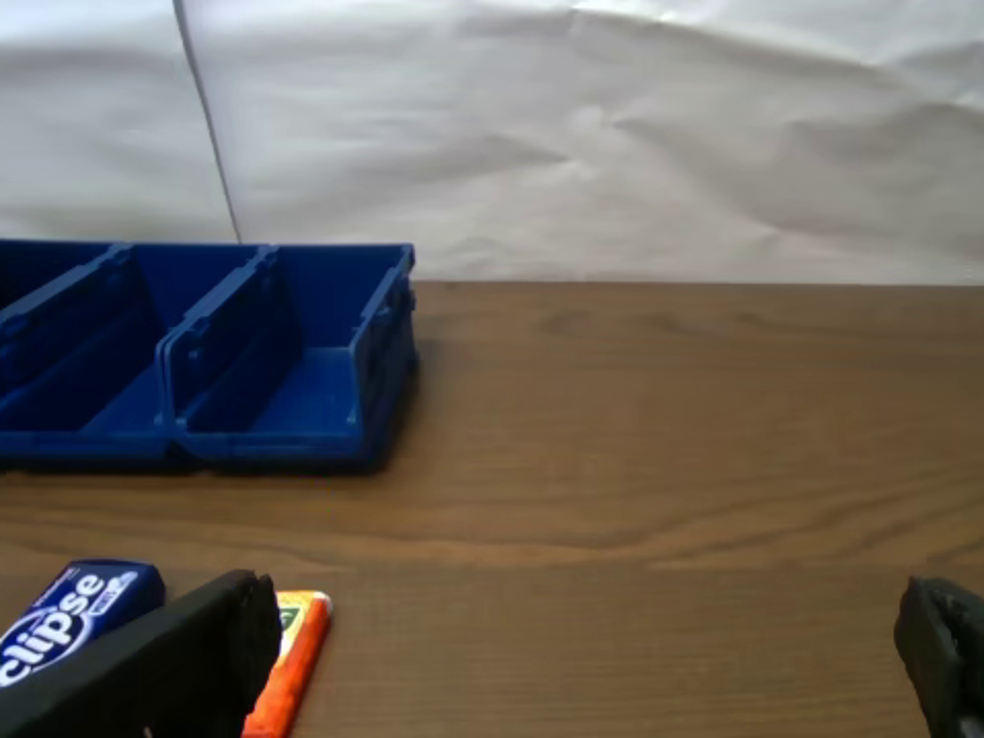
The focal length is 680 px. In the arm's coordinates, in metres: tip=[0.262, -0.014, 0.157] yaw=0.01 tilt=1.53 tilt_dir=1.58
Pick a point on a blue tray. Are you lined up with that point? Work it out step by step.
Blue tray: pixel (216, 350)
Going straight down, the gripper lands: below the image
Error right in the image: about -0.212 m
Error up in the image: about 0.250 m
Image right, in the arm's axes = (cos(yaw), sin(yaw)) = (cos(0.01), sin(0.01)) = (1.000, 0.010)
Image up, in the arm's axes = (-sin(yaw), cos(yaw)) = (-0.010, 1.000)
Move = error right * image right + error up * image up = -0.212 * (1.000, 0.010) + 0.250 * (-0.010, 1.000) = (-0.214, 0.248) m
New position = tip + move = (0.262, -0.014) + (-0.214, 0.248) = (0.048, 0.234) m
Distance to move = sqrt((-0.214)^2 + 0.248^2) = 0.328 m
Lined up (within 0.02 m)? 0.328 >= 0.02, so no
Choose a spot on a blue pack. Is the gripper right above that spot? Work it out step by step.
Blue pack: pixel (101, 593)
Going straight down, the gripper lands: below the image
Error right in the image: about -0.197 m
Error up in the image: about 0.111 m
Image right, in the arm's axes = (cos(yaw), sin(yaw)) = (cos(0.01), sin(0.01)) = (1.000, 0.010)
Image up, in the arm's axes = (-sin(yaw), cos(yaw)) = (-0.010, 1.000)
Move = error right * image right + error up * image up = -0.197 * (1.000, 0.010) + 0.111 * (-0.010, 1.000) = (-0.198, 0.109) m
New position = tip + move = (0.262, -0.014) + (-0.198, 0.109) = (0.064, 0.095) m
Distance to move = sqrt((-0.198)^2 + 0.109^2) = 0.226 m
Lined up (within 0.02 m)? 0.226 >= 0.02, so no
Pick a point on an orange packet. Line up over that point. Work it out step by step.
Orange packet: pixel (303, 605)
Going straight down, the gripper lands: below the image
Error right in the image: about -0.120 m
Error up in the image: about 0.116 m
Image right, in the arm's axes = (cos(yaw), sin(yaw)) = (cos(0.01), sin(0.01)) = (1.000, 0.010)
Image up, in the arm's axes = (-sin(yaw), cos(yaw)) = (-0.010, 1.000)
Move = error right * image right + error up * image up = -0.120 * (1.000, 0.010) + 0.116 * (-0.010, 1.000) = (-0.121, 0.115) m
New position = tip + move = (0.262, -0.014) + (-0.121, 0.115) = (0.141, 0.101) m
Distance to move = sqrt((-0.121)^2 + 0.115^2) = 0.167 m
Lined up before the move (within 0.02 m)? 0.167 >= 0.02, so no
